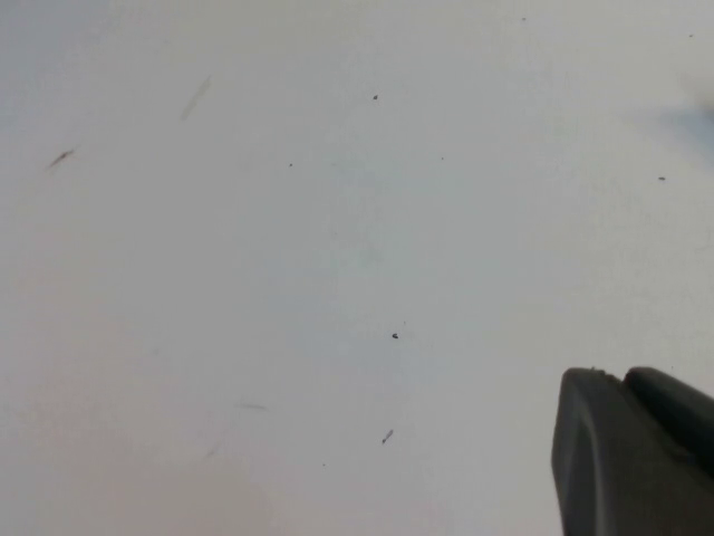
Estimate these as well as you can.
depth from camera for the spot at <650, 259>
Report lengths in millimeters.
Roughly 315 mm.

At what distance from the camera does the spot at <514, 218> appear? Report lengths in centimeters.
Roughly 34.7 cm from the viewpoint.

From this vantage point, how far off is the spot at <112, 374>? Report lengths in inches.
I'd say 12.7 in.

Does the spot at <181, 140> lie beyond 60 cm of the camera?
no

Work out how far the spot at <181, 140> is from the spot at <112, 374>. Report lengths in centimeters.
Roughly 18.3 cm in a straight line.

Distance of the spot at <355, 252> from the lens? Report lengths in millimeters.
Close to 349 mm.

